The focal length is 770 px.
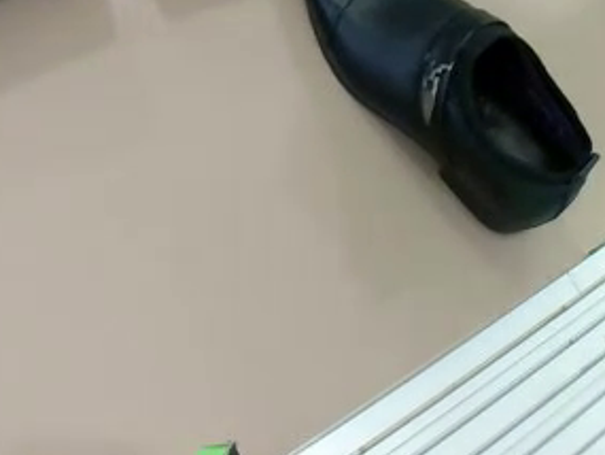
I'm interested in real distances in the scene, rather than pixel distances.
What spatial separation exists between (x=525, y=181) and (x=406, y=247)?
97 millimetres

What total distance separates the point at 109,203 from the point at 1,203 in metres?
0.071

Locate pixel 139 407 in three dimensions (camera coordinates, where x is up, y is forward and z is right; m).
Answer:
(-0.109, 0.463, -0.103)

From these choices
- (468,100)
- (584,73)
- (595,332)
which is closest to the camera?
(468,100)

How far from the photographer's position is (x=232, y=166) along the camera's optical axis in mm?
514

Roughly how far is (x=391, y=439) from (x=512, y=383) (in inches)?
4.93

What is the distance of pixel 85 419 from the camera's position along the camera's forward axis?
455mm

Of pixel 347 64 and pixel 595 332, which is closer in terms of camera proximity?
pixel 347 64

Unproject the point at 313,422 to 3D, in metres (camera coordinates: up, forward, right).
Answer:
(-0.123, 0.485, 0.005)

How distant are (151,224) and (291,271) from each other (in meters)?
0.096

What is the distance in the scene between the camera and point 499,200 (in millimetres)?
500

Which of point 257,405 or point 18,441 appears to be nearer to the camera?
point 18,441

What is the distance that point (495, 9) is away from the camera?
1.949 feet

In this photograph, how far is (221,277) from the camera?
1.621ft

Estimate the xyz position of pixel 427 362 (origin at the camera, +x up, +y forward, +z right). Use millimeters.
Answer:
(-91, 511, 83)

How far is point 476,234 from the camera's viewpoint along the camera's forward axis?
54.2 centimetres

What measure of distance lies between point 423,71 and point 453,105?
3.2 centimetres

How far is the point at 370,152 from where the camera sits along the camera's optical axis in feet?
1.765

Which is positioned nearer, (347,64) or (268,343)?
(268,343)

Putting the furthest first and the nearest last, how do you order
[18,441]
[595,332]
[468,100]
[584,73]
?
1. [595,332]
2. [584,73]
3. [468,100]
4. [18,441]

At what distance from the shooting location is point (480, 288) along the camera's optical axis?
20.97 inches

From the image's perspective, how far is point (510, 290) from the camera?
537mm

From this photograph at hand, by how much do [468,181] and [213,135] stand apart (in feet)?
0.570
